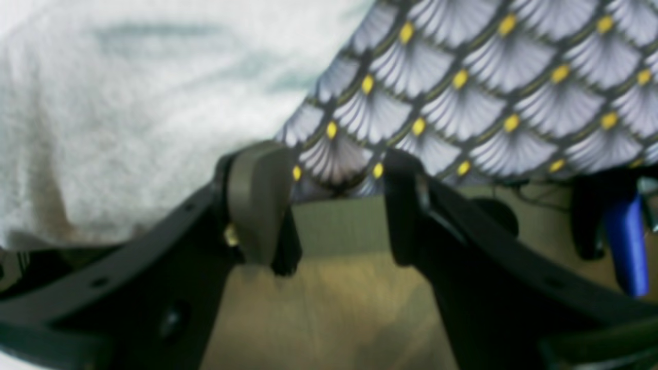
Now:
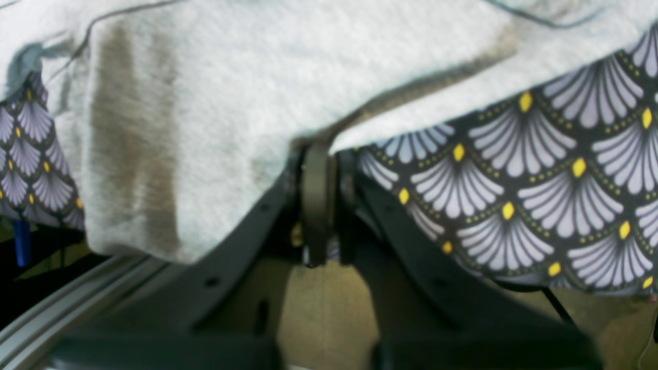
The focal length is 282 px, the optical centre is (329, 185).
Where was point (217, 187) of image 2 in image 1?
[92, 164]
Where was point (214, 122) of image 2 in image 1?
[77, 103]
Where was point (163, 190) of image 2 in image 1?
[44, 176]
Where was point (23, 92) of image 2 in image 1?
out of view
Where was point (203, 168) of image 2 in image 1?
[77, 148]
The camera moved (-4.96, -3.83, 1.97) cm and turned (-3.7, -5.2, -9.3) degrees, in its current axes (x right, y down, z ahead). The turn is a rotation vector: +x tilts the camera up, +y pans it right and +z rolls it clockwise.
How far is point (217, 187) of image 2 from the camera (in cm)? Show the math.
In image 1: (92, 164)
Lens distortion: small
Without the rotation = (92, 164) rotated by (3.7, 5.2, 9.3) degrees = (138, 114)
Shift in x = 138 - 217 = -79 px
Pixels from centre = 138 - 329 = -191 px
Depth = (focal length × move right - pixels from centre × move ahead) / shift = (282 × (-4.96) - (-191) × 1.97) / (-79) = (-1398.72 - (-376.27)) / (-79) = -1022.45 / (-79) = 12.9 cm
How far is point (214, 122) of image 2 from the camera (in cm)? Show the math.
In image 1: (77, 103)
Lens distortion: small
Without the rotation = (77, 103) rotated by (3.7, 5.2, 9.3) degrees = (131, 53)
Shift in x = 131 - 214 = -83 px
Pixels from centre = 131 - 329 = -198 px
Depth = (focal length × move right - pixels from centre × move ahead) / shift = (282 × (-4.96) - (-198) × 1.97) / (-83) = (-1398.72 - (-390.06)) / (-83) = -1008.66 / (-83) = 12.2 cm
